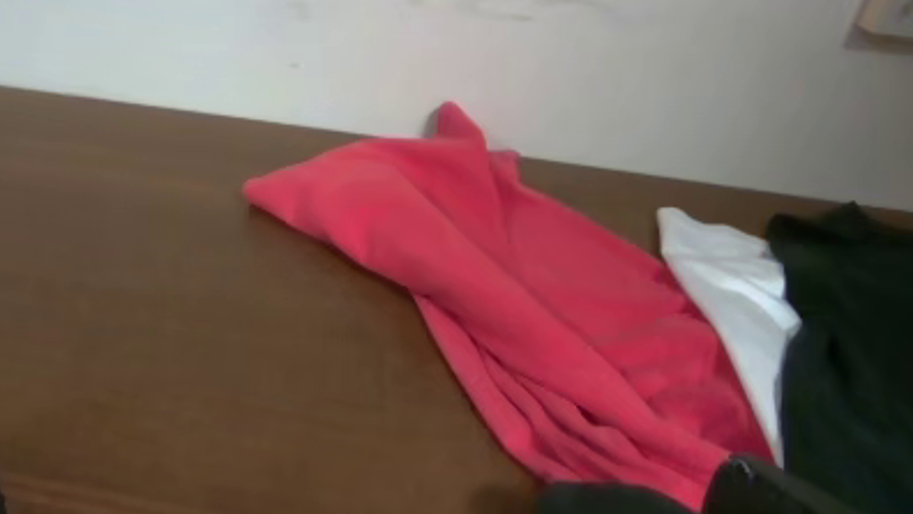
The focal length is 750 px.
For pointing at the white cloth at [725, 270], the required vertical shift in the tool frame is down.
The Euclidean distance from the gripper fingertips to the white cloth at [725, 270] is 436 mm.
